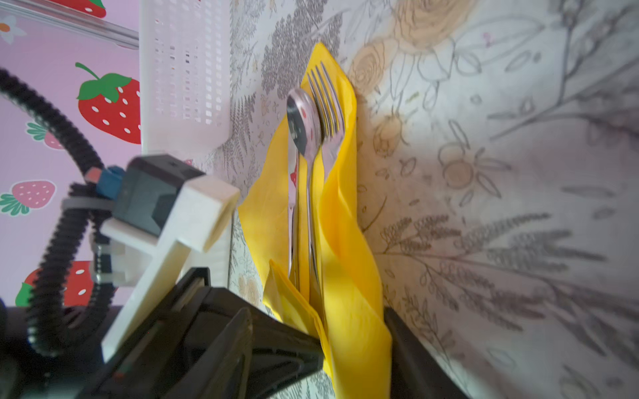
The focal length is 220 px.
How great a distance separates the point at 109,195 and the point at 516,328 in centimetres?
17.7

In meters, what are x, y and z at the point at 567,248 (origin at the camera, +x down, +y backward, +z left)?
(0.015, -0.065, -0.073)

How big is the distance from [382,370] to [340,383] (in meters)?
0.022

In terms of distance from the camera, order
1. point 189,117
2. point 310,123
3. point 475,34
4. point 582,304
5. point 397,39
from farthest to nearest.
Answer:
point 189,117 → point 310,123 → point 397,39 → point 475,34 → point 582,304

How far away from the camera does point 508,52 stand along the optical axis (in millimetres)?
75

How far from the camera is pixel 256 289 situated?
10.22 inches

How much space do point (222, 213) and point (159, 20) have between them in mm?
271

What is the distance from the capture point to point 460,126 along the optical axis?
3.43 inches

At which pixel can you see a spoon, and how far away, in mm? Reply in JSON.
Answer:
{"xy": [304, 121], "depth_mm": 149}

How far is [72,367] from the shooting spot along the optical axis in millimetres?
109

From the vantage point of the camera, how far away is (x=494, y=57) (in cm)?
7.8

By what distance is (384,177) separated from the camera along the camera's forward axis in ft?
0.377

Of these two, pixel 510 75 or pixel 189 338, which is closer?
pixel 510 75

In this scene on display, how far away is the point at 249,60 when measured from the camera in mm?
273

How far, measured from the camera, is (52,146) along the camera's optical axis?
560mm

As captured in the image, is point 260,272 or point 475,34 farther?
point 260,272

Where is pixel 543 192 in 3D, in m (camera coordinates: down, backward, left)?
(-0.001, -0.068, -0.070)

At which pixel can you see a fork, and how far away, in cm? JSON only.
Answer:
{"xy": [326, 100], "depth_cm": 14.3}

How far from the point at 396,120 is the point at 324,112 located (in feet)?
0.177
